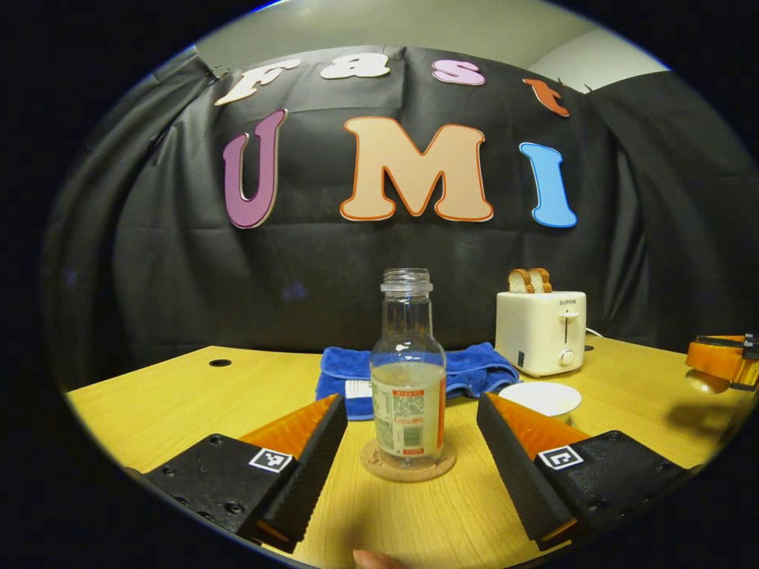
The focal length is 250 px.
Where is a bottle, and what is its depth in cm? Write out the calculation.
Position in the image: (405, 356)
Endpoints: (370, 368), (445, 368)
Size in pixels = 445 − 370 = 75 px
Real size ≈ 6.1 cm
Depth = focal length × real size / size in pixels = 250 × 6.1 / 75 = 20.3 cm
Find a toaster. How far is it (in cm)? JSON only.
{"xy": [539, 318], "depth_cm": 38.6}
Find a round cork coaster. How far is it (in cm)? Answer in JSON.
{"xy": [398, 475], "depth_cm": 18.9}
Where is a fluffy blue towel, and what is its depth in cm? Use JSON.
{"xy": [479, 370], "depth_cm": 38.5}
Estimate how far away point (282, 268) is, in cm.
57.0
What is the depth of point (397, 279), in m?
0.204
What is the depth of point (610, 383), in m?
0.316
